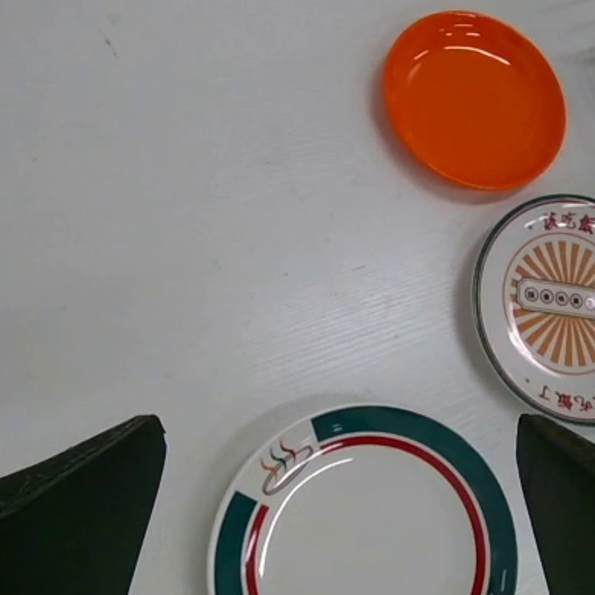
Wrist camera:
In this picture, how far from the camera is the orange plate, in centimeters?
Close to 46.7 cm.
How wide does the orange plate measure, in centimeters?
Around 15.0 cm, I'd say.
